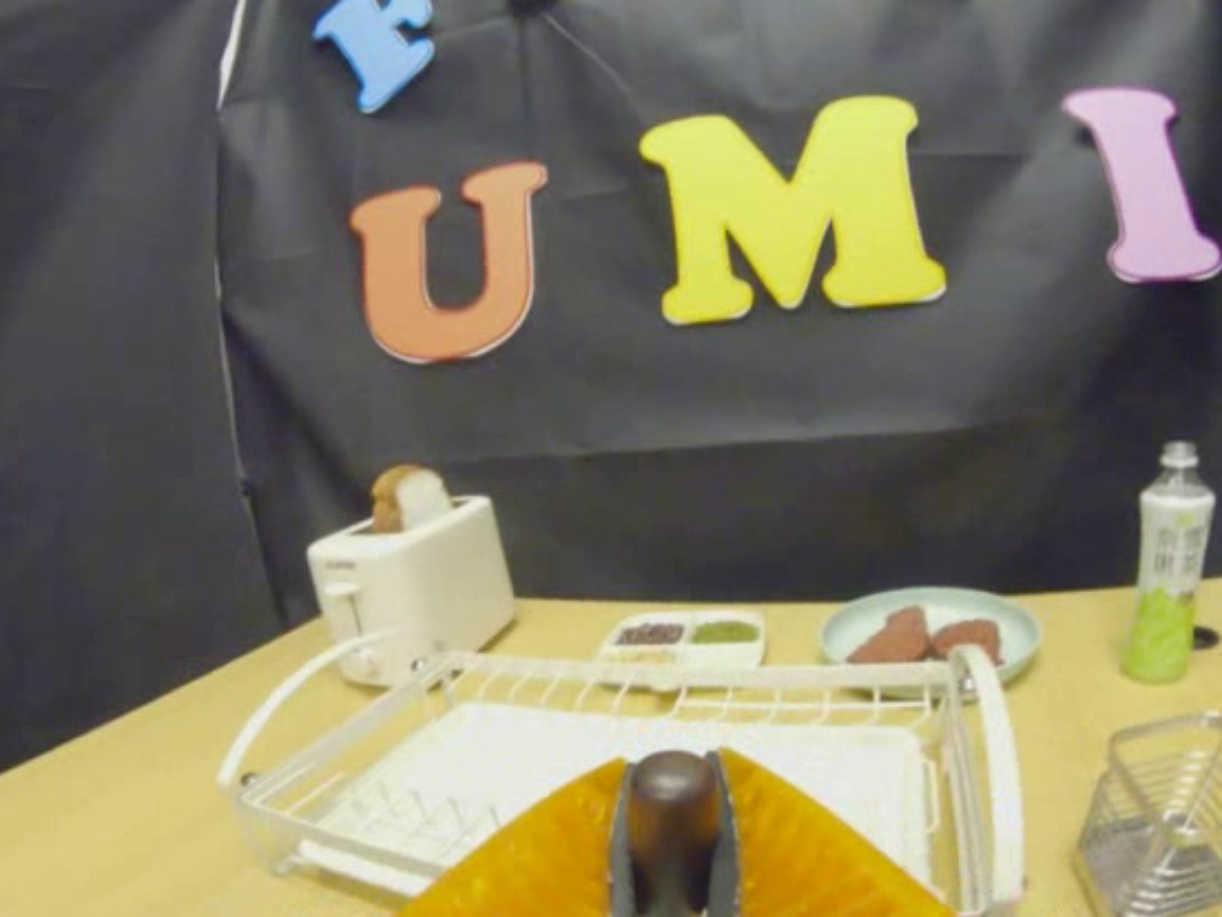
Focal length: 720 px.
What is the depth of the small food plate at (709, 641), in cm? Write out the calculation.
Physical size: about 15.2 cm
Opposite edges: (607, 639), (764, 639)
Size in the image = 764 - 607 = 157 px
Depth = focal length * physical size / size in the image = 720 * 15.2 / 157 = 69.7 cm
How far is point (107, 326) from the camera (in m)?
0.784
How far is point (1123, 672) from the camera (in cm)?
49.0
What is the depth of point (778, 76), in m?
0.779
